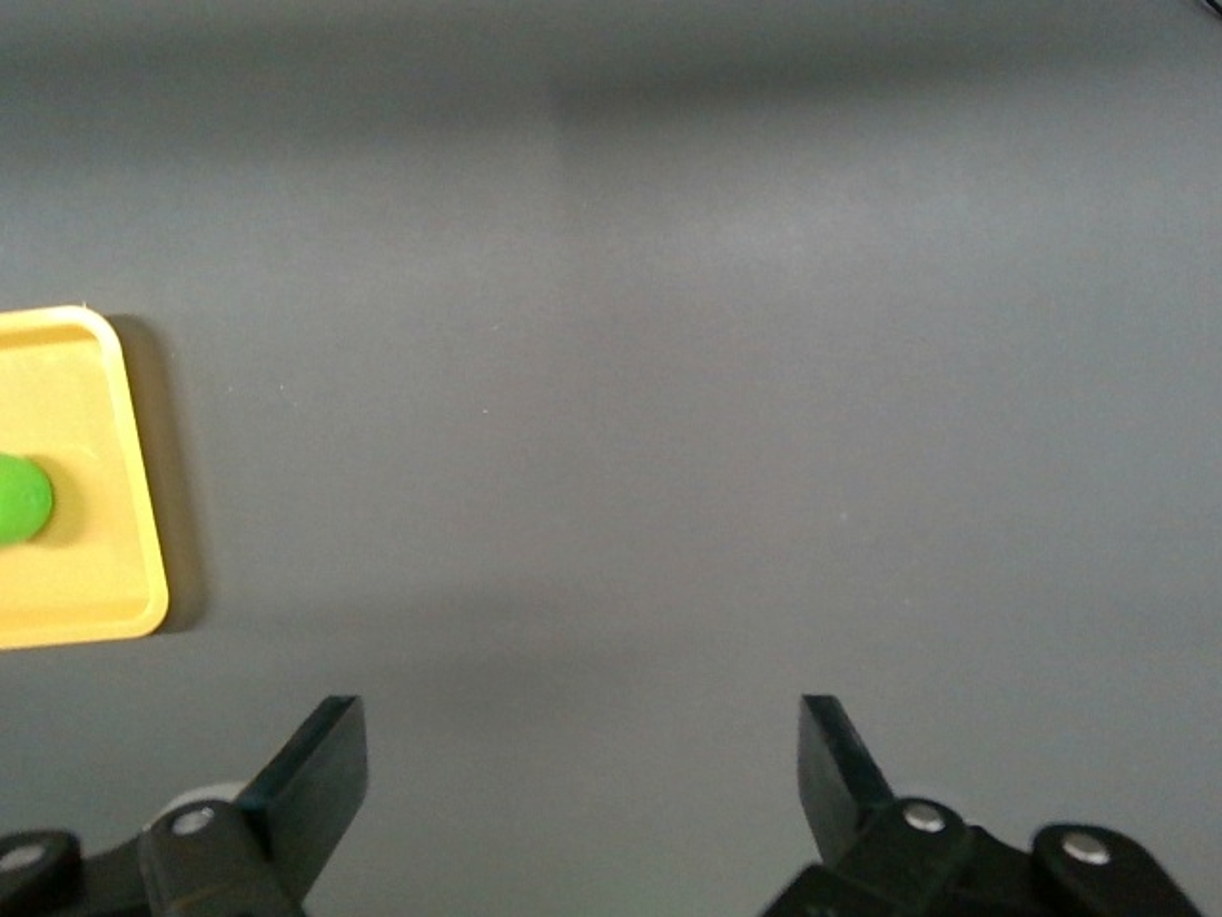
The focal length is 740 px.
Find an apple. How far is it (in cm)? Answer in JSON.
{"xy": [21, 501], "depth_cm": 57.3}
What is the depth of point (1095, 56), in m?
0.525
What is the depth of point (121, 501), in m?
0.609
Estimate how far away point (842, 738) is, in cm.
12.7
